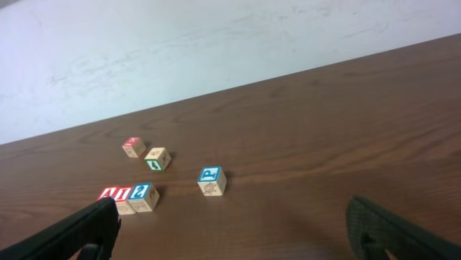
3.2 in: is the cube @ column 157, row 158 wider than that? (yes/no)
No
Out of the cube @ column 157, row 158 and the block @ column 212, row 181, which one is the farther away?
The cube
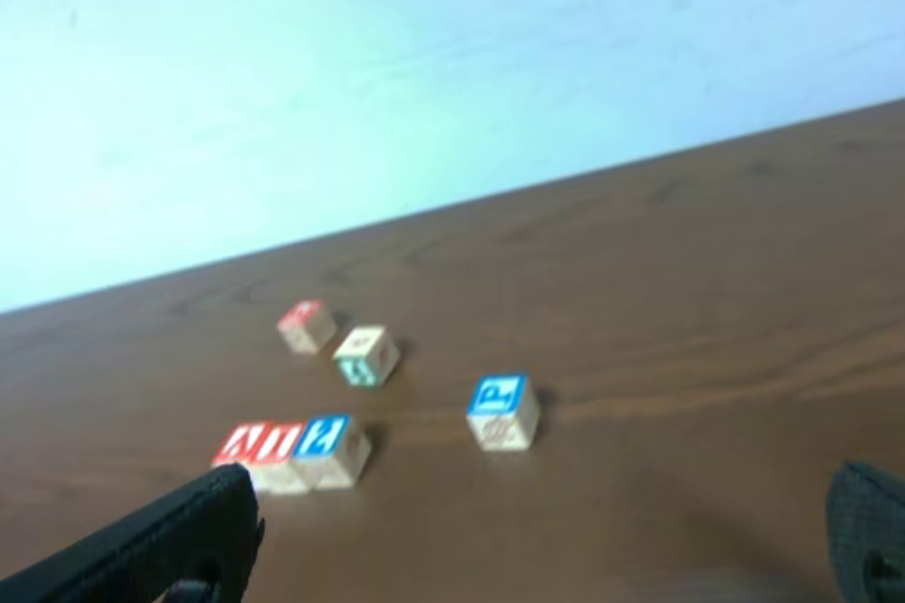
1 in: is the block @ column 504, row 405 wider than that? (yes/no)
Yes
